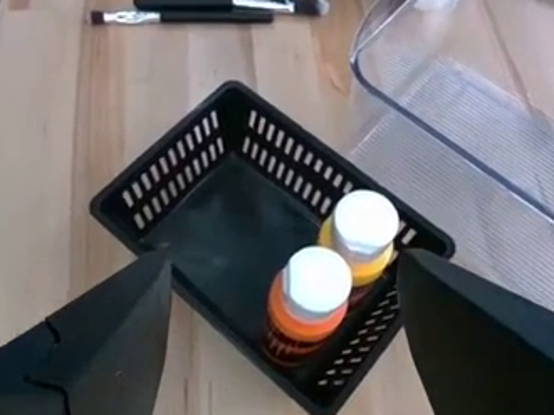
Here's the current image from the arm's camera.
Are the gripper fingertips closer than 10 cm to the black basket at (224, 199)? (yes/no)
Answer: no
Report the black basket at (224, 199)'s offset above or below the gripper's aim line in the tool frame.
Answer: You'd move 7.0 cm down.
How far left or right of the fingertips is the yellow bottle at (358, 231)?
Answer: Looks like 3.4 cm right.
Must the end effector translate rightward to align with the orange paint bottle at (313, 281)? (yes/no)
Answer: yes
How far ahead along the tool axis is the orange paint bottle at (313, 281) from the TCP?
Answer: That'd be 9.2 cm.
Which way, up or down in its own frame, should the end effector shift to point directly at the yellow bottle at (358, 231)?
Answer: Move down.
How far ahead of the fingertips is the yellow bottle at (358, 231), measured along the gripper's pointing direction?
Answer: 10.8 cm in the pointing direction.
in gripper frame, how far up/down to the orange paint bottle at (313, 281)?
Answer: You'd move 5.4 cm down.
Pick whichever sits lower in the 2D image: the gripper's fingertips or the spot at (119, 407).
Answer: In the 2D image, the spot at (119, 407) appears lower than the gripper's fingertips.
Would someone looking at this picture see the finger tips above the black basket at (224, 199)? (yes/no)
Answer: No.
